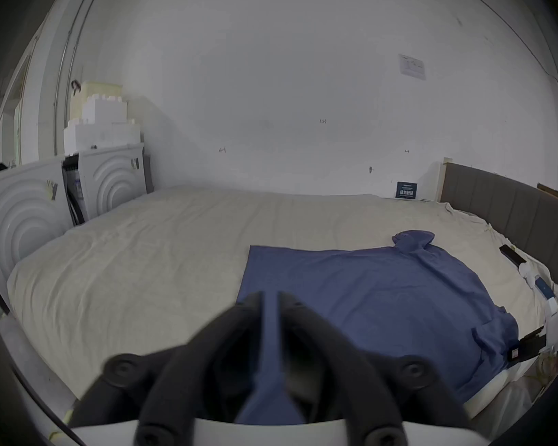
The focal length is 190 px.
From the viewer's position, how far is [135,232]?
56.2cm

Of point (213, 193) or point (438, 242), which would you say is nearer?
point (438, 242)

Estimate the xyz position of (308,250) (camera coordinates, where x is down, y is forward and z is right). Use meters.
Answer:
(0.079, 0.545, 0.083)

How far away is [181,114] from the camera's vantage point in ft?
3.591

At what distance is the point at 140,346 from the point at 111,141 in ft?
3.956

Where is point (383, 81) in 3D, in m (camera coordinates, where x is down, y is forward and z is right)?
(-0.901, 0.912, 0.698)

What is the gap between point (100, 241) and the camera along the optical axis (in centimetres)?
47.6

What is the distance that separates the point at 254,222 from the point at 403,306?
1.809 feet

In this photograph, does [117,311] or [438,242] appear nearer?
[117,311]

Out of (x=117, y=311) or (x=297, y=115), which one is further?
(x=297, y=115)

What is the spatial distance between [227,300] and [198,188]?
1.002 meters

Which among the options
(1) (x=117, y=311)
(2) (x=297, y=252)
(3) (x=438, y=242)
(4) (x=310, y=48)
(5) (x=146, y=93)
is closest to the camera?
(1) (x=117, y=311)

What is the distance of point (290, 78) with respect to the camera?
0.970 m

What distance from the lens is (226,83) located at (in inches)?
39.45

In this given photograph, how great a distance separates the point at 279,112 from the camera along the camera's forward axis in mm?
1063

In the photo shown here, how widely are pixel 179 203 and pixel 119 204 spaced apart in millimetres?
486

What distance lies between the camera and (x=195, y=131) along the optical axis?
3.733 feet

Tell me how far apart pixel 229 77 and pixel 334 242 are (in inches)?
46.60

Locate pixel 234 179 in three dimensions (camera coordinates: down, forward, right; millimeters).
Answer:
(-290, 1247, -294)

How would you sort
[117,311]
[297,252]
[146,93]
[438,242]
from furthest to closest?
[146,93] > [438,242] > [297,252] > [117,311]

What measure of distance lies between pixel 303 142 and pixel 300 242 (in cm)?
78.1

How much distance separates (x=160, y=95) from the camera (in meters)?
1.036

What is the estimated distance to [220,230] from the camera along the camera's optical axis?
25.11 inches
